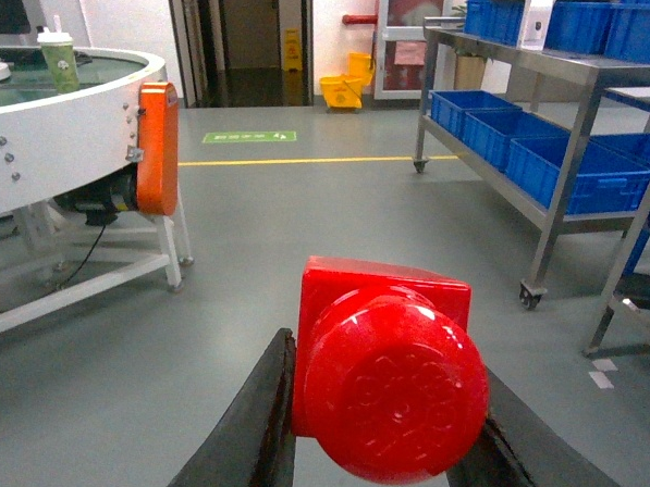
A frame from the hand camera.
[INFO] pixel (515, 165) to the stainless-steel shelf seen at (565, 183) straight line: 1.3 ft
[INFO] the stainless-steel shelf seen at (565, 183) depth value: 4.8 ft
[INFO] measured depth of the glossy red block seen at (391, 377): 0.2 ft
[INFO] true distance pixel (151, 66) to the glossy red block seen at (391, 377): 6.1 ft
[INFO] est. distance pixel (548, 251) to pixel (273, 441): 5.7 ft
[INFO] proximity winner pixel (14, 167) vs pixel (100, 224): Pixel (14, 167)
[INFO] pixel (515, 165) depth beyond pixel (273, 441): 5.7 ft
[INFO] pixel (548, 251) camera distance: 5.2 ft
